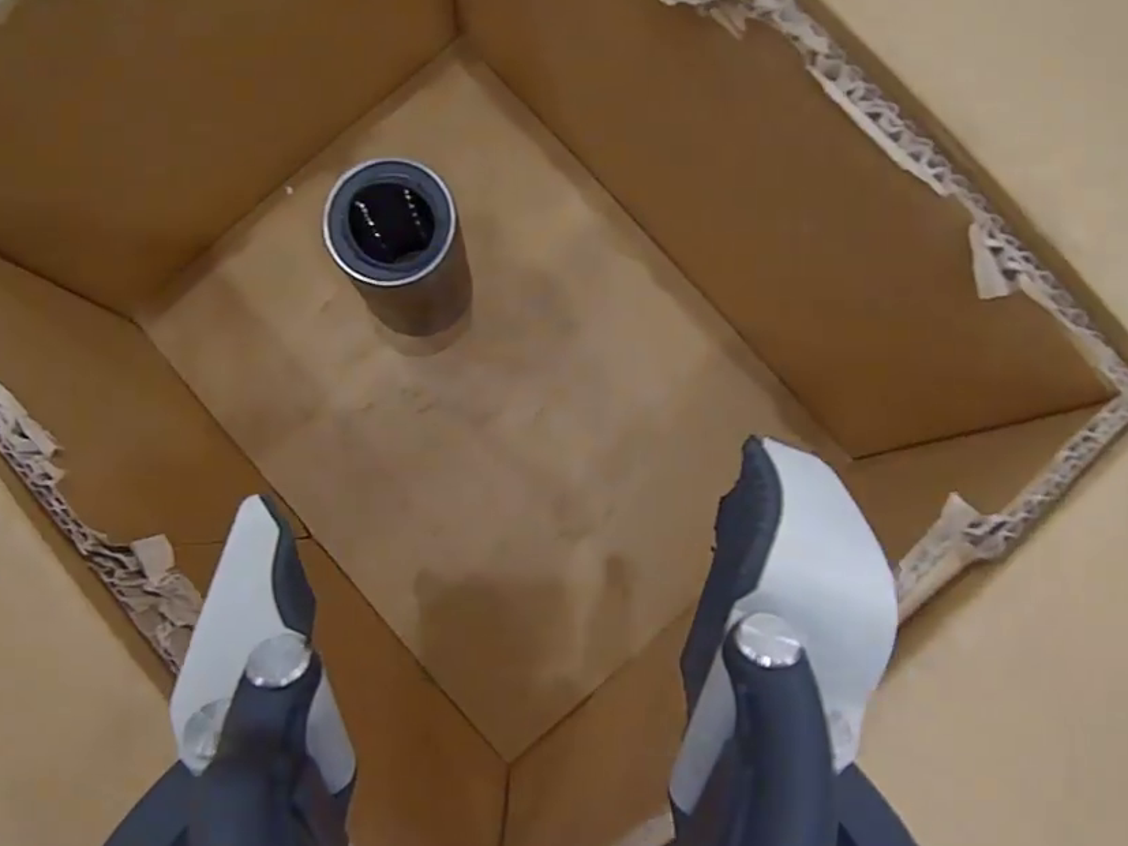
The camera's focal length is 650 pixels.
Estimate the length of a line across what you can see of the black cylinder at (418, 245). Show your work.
True size ≈ 4.7 cm
Edge pixels: (337, 262), (462, 236)
Size in the image = √((462 − 337)² + (262 − 236)²) = 128 px
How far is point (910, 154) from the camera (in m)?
0.16
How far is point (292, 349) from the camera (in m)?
0.31
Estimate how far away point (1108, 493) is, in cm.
15.1
